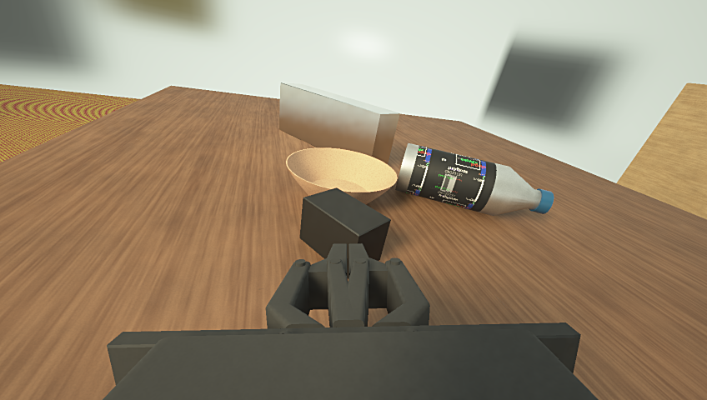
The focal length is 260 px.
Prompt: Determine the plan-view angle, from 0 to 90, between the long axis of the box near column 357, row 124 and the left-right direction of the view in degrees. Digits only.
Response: 42

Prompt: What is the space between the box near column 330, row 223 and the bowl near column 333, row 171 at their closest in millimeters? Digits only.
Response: 5

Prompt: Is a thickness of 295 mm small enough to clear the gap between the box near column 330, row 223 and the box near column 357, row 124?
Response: no

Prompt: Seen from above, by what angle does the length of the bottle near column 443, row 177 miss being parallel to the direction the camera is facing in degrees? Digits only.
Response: 80

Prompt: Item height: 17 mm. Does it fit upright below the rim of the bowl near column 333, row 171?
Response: yes

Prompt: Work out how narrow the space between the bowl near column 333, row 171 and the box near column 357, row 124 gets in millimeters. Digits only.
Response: 34

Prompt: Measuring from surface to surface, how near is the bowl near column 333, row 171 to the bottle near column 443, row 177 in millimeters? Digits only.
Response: 8

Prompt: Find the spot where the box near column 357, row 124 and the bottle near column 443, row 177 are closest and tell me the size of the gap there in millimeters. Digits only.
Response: 44

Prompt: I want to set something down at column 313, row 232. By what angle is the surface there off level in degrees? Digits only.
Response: 90

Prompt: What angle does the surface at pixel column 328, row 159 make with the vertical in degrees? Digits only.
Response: 36

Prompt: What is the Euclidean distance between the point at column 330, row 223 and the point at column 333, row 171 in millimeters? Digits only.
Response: 172

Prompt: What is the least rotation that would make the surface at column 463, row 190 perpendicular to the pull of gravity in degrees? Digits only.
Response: 89

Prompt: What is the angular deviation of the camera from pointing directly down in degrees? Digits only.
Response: 62

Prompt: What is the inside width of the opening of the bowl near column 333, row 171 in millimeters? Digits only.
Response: 130

